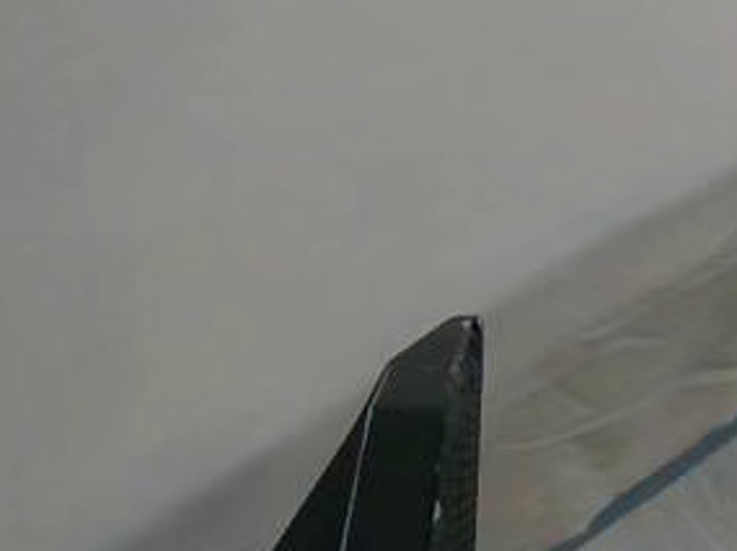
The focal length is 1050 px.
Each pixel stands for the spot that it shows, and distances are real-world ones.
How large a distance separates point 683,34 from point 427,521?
16.61 inches

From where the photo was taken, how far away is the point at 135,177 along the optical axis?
41.9 centimetres

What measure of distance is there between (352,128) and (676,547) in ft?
1.669

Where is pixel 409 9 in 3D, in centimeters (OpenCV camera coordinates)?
(1.8, -11.7, 46.2)

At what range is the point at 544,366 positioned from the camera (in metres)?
0.445

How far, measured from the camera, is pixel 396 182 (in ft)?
1.370

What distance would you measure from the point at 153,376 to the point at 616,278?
0.186m

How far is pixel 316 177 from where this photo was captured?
1.373 feet

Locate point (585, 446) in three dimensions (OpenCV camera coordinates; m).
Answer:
(0.109, 0.086, 0.526)

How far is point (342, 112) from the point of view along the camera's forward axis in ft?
1.422

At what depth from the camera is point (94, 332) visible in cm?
38.7

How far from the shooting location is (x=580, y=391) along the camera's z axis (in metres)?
0.480

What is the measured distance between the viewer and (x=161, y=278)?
15.60 inches

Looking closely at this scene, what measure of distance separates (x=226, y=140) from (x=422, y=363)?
0.338 metres

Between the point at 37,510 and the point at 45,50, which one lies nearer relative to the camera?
the point at 37,510

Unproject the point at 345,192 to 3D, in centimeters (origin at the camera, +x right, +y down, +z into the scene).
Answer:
(-0.8, -3.2, 41.5)

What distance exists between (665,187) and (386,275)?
122mm

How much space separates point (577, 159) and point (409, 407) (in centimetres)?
34.9

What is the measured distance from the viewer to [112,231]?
40.7 cm
